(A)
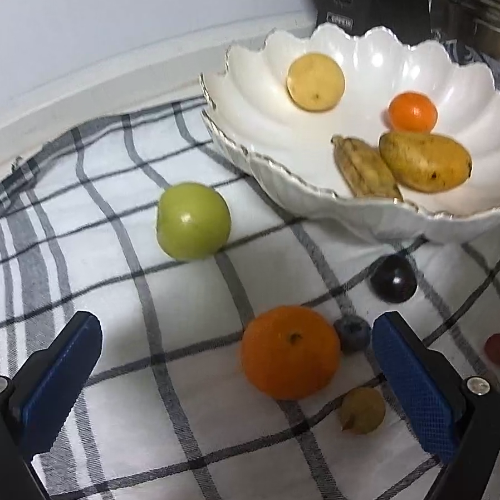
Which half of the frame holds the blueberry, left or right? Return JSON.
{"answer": "right"}
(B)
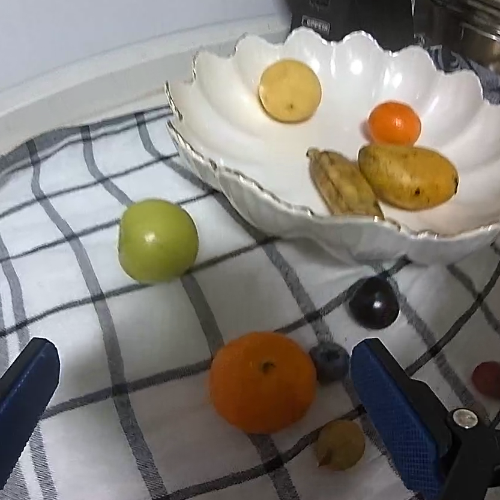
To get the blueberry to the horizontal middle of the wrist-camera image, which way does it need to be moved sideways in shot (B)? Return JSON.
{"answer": "left"}
